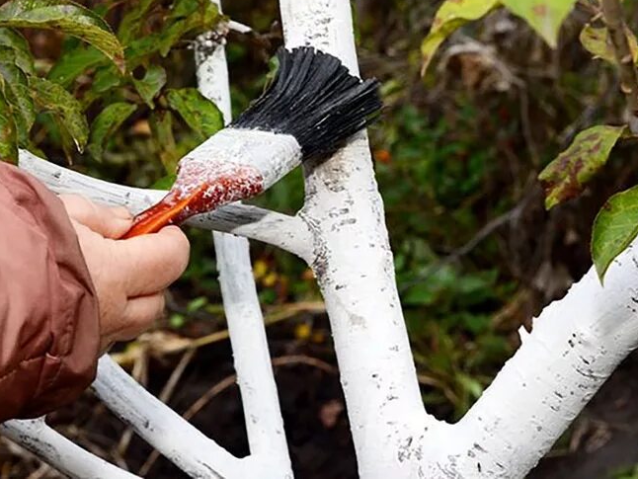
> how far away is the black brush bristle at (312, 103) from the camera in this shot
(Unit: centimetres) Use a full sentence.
The camera sees the black brush bristle at (312, 103) at a depth of 113.0 centimetres.
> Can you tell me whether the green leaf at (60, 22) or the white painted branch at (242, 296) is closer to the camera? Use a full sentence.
Of the white painted branch at (242, 296) and the green leaf at (60, 22), the one nearer the lens is the green leaf.
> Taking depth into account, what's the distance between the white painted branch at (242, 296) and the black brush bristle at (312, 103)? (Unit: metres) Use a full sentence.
The vector from the white painted branch at (242, 296) to the black brush bristle at (312, 103) has a length of 0.175 metres.
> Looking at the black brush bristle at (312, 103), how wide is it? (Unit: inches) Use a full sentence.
The black brush bristle at (312, 103) has a width of 2.6 inches.
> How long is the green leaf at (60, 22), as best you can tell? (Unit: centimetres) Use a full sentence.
A ruler laid along the green leaf at (60, 22) would read about 7.2 centimetres.
